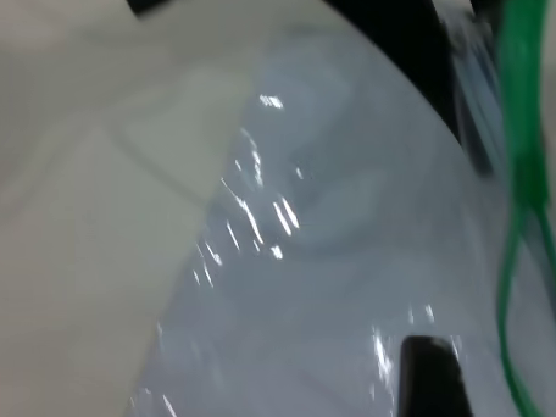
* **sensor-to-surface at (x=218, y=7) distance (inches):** 14.6
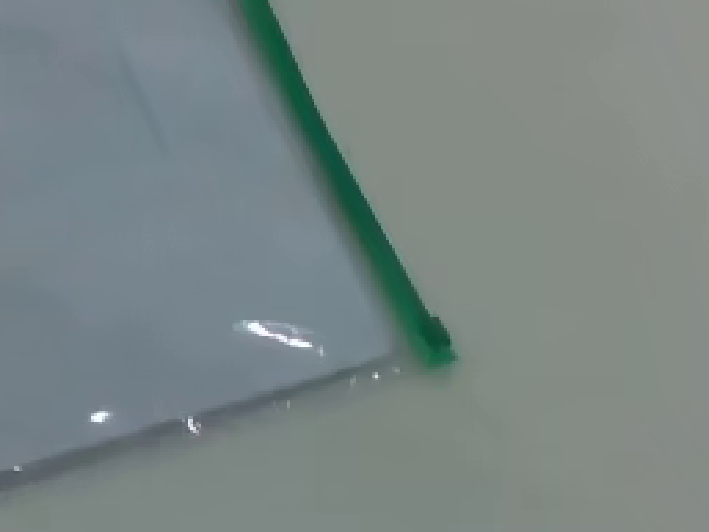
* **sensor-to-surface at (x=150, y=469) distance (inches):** 20.4
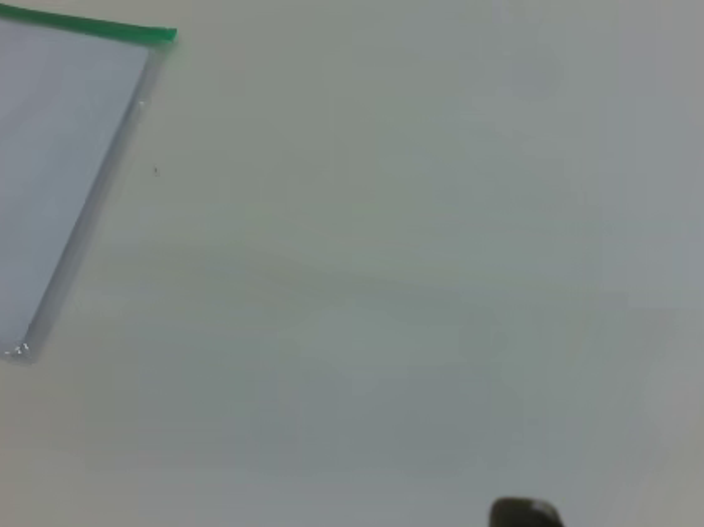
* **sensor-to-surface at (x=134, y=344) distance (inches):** 20.4
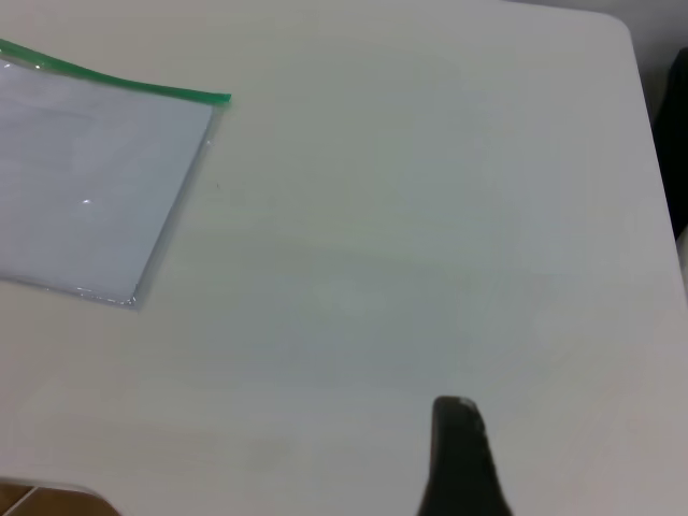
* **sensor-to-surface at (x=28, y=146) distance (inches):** 23.2
